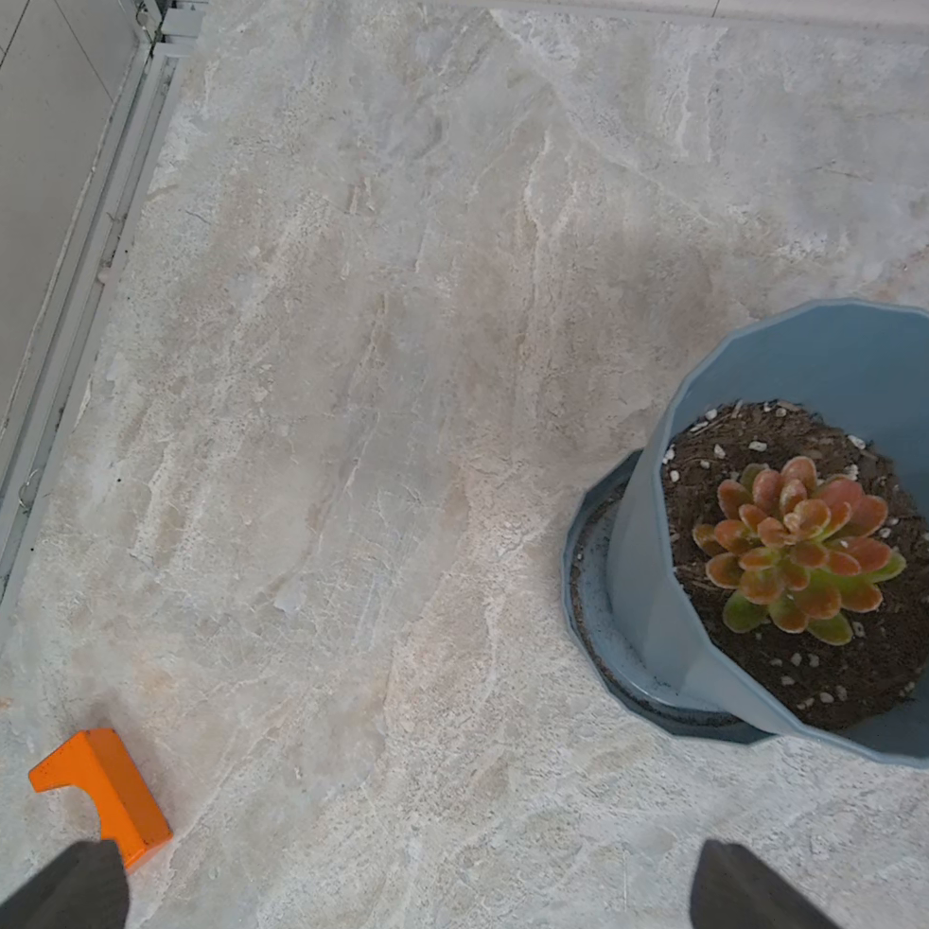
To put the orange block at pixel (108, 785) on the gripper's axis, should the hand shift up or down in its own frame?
Go down.
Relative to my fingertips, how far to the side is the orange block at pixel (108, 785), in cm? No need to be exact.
Around 13 cm left.
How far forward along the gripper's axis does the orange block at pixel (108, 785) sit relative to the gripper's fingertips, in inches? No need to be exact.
It's 5 in.
